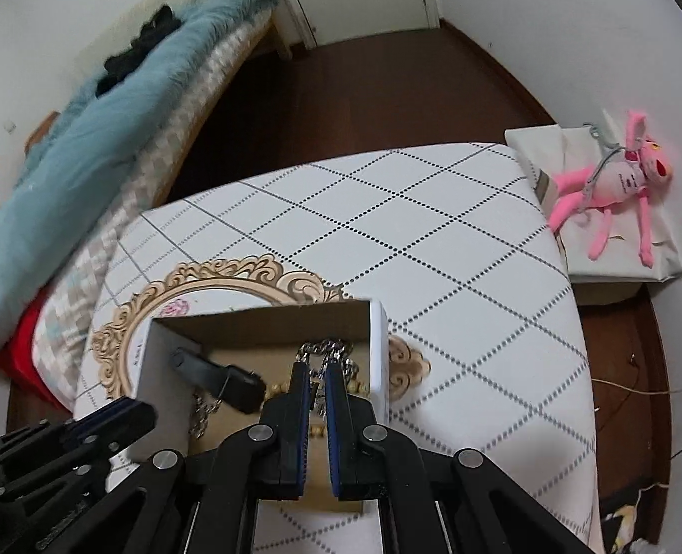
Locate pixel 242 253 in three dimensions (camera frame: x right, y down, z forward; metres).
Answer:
(-0.101, -0.025, 0.307)

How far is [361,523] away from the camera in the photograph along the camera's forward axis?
166 millimetres

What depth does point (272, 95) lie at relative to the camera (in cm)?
140.5

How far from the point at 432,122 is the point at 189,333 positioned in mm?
1101

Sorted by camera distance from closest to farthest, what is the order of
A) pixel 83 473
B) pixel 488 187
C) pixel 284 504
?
pixel 83 473
pixel 284 504
pixel 488 187

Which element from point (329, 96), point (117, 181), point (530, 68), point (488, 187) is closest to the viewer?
point (488, 187)

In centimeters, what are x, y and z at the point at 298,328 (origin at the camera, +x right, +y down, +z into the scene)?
(-2.9, 3.6, 21.2)

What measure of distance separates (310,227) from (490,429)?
0.239 meters

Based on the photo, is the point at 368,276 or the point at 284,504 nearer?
the point at 284,504

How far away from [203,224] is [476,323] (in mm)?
317

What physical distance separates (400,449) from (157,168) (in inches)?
25.65

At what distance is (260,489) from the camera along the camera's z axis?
6.0 centimetres

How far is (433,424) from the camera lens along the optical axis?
7.51 inches

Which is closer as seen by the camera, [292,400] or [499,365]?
[292,400]

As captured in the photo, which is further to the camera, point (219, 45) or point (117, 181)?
point (219, 45)

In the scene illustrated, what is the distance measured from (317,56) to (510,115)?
1248mm

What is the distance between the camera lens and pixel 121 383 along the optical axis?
269 millimetres

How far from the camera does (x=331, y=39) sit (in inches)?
63.64

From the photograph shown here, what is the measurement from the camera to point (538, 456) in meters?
0.157

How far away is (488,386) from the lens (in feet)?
0.633

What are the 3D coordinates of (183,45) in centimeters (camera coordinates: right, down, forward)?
(-46.2, -72.6, 65.5)

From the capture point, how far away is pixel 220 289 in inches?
11.52

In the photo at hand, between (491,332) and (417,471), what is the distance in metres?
0.178
